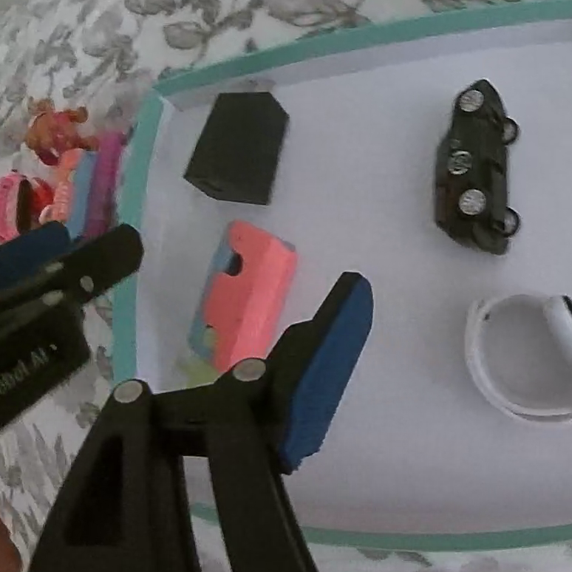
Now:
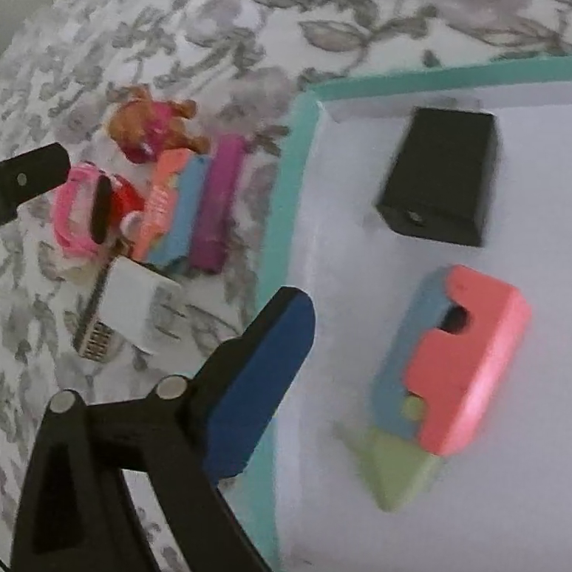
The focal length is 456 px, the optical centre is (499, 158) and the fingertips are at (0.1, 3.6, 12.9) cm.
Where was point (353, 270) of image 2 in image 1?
[187, 232]
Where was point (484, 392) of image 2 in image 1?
[255, 322]
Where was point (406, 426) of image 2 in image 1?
[206, 352]
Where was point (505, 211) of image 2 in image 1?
[291, 173]
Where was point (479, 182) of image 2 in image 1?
[258, 151]
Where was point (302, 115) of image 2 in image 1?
[148, 110]
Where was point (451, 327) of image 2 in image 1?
[232, 271]
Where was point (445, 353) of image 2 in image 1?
[228, 292]
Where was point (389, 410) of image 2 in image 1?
[198, 341]
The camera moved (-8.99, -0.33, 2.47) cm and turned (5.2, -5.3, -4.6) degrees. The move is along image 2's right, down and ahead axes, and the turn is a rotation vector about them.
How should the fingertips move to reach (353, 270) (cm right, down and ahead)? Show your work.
Match in image 1: (187, 232)
Lens distortion: too large to triangulate
Depth: about 19.1 cm
Right of the camera: about -6.5 cm
Down from the camera: about 5.0 cm
Offset = (right, down, depth) - fingertips = (-6.5, 5.0, 19.1) - (0.1, 3.6, 12.9) = (-6.6, 1.4, 6.2) cm
If I closed now, would that point be between the fingertips? no
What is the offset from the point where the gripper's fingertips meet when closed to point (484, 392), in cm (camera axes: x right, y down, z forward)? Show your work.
Match in image 1: (255, 322)
Lens distortion: too large to triangulate
Depth: about 14.4 cm
Right of the camera: about -0.5 cm
Down from the camera: about 8.1 cm
Offset = (right, down, depth) - fingertips = (-0.5, 8.1, 14.4) - (0.1, 3.6, 12.9) = (-0.6, 4.5, 1.5) cm
If I closed now, would that point be between the fingertips? no
